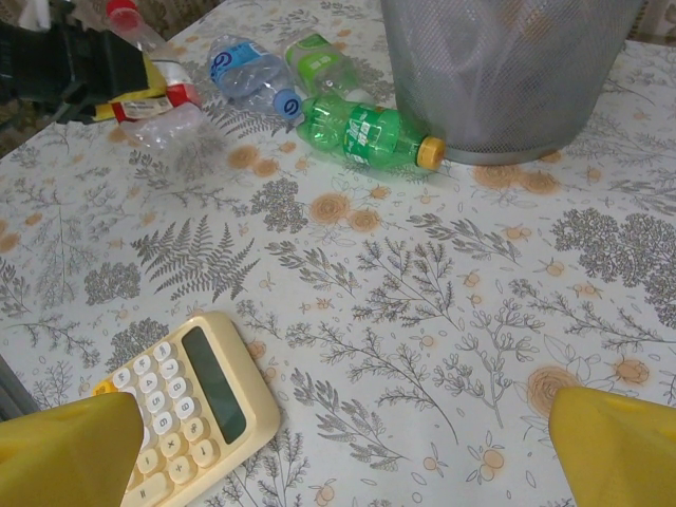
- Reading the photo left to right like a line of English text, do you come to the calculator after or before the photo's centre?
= before
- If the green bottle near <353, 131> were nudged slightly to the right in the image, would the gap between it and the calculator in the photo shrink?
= no
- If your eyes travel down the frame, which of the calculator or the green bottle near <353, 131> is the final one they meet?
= the calculator
